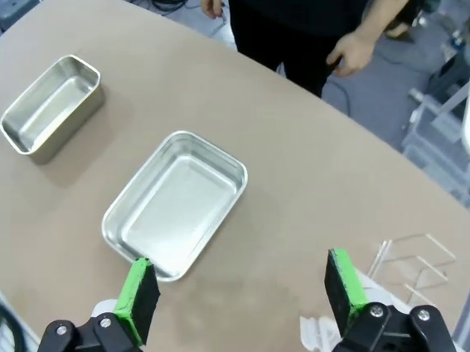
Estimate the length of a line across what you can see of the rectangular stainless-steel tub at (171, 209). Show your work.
True span ≈ 19.2 cm
Edges: (134, 259), (214, 145)
Apparent span = √((214 - 134)² + (259 - 145)²) = 139 px
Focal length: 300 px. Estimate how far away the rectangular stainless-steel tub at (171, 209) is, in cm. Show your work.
Depth = focal length · true span / apparent span = 300 · 19.2 / 139 = 41.4 cm
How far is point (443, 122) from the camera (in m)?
1.518
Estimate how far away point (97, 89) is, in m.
0.436
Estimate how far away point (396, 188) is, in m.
0.456
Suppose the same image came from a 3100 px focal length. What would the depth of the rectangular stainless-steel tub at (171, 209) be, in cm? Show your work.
Depth = focal length · true span / apparent span = 3100 · 19.2 / 139 = 428.2 cm
